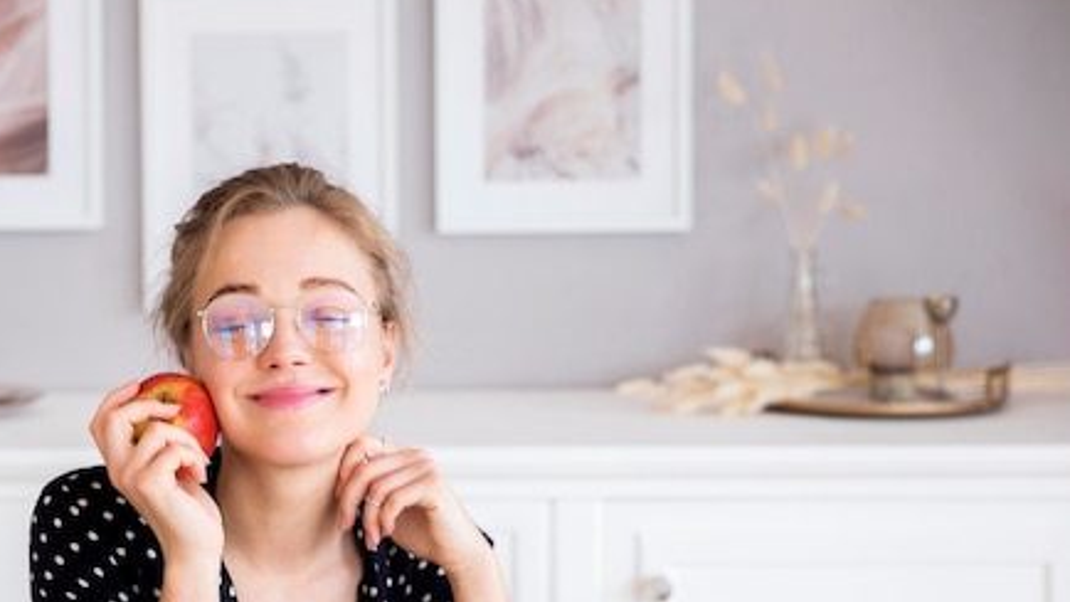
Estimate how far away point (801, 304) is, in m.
3.078
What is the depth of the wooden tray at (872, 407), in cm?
285.4
